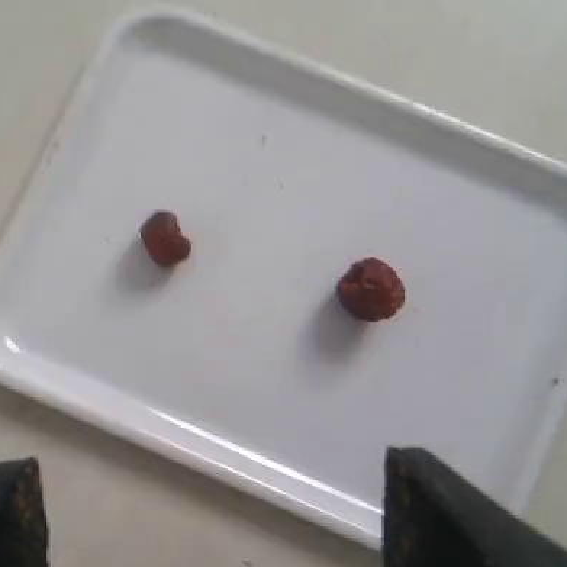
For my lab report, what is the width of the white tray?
26.0 cm
